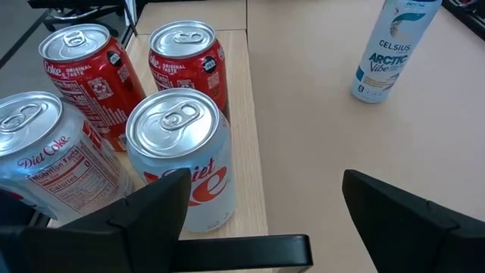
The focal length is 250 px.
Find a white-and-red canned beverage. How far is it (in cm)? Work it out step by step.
Pixel: (177, 126)
Edges: (132, 165), (230, 156)
Apparent size = √((230 - 132)² + (165 - 156)²) = 98 px
Actual size ≈ 5.8 cm
Depth = focal length · actual size / apparent size = 250 · 5.8 / 98 = 14.8 cm
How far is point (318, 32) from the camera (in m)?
0.480
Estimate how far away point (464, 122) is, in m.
0.343
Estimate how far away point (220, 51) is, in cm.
21.0
